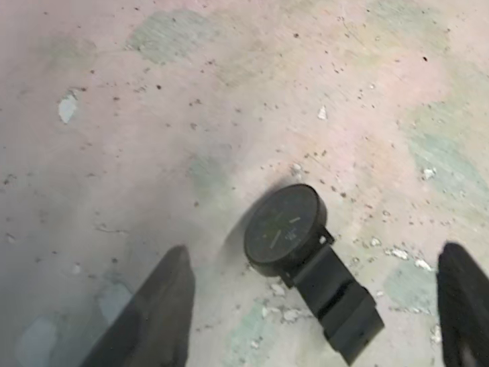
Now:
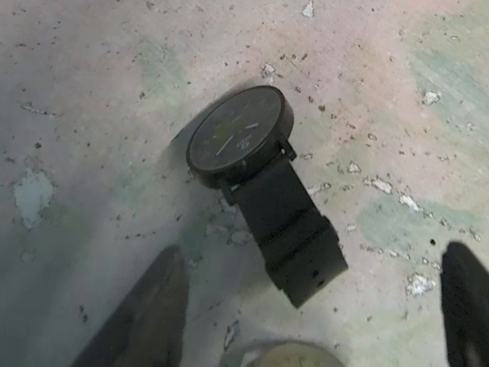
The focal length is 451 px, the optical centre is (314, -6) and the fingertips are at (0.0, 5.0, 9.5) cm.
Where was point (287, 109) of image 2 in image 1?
[321, 202]
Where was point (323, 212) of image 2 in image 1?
[362, 284]
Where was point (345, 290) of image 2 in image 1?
[381, 348]
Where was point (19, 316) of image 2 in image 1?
out of view
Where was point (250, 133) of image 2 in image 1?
[295, 226]
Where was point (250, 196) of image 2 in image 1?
[304, 279]
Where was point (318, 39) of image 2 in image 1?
[333, 136]
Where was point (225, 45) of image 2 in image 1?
[259, 152]
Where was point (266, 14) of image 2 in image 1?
[289, 121]
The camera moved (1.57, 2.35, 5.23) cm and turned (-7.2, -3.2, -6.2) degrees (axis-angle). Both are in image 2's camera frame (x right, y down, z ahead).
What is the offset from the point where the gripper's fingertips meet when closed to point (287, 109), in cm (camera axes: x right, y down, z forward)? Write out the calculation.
In image 1: (321, 202)
Lens distortion: small
Without the rotation = (321, 202) rotated by (7.2, 3.2, 6.2) degrees = (327, 138)
Disparity in x = 327 − 287 = 40 px
Pixels from centre = 327 − 314 = 13 px
Depth = (focal length × move right − pixels from centre × move ahead) / disparity = (451 × 1.57 − 13 × 5.23) / 40 = (708.07 − 67.99) / 40 = 640.08 / 40 = 16.0 cm
Right of the camera ≈ -1.0 cm
Down from the camera ≈ 3.8 cm
From the fingertips = (right, down, depth) − fingertips = (-1.0, 3.8, 16.0) − (0.0, 5.0, 9.5) = (-1.0, -1.2, 6.5) cm
Between the fingers? no
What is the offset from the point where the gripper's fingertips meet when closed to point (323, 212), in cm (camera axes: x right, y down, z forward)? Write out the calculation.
In image 1: (362, 284)
Lens distortion: small, but non-square pixels can throw off triangulation
Depth by eye ≈ 17.3 cm
Right of the camera ≈ 0.4 cm
Down from the camera ≈ 7.8 cm
From the fingertips = (right, down, depth) − fingertips = (0.4, 7.8, 17.3) − (0.0, 5.0, 9.5) = (0.4, 2.8, 7.8) cm
Between the fingers? no
